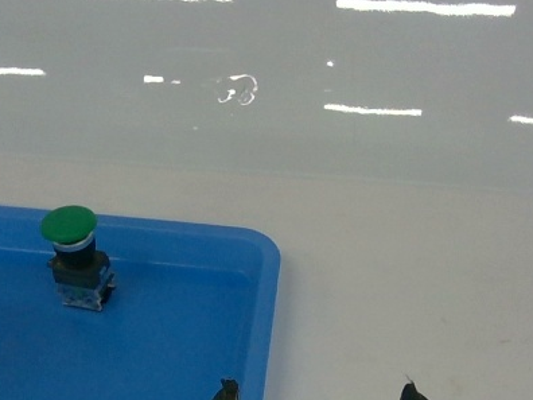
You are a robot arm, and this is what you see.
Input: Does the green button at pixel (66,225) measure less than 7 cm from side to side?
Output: yes
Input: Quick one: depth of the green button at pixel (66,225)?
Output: 37.5 cm
